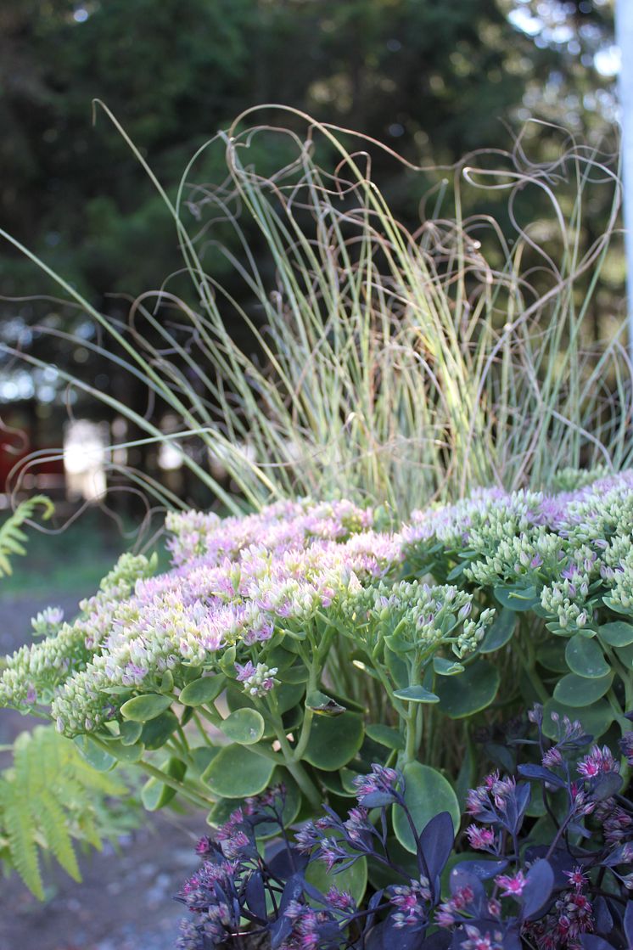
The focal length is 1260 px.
Check: the purple leaf at x=437, y=844 nearer than 45 inches to camera? Reply YES or NO.
=> YES.
If I'm looking through this camera, how far away is the flowering stem at x=295, y=753? Answer in a sentence.
=> I'd estimate 32.6 inches.
The point at x=479, y=466 is it farther from camera than the point at x=339, y=582? Reply YES or NO.
=> YES.
How far from the camera would you say the succulent green leaf at x=423, y=801 is? Tell me briefly.
=> Roughly 31.6 inches.
Compare the depth of the point at x=25, y=749 and the point at x=524, y=570; which is closer to the camera? Answer in a sentence.
=> The closer one is the point at x=524, y=570.
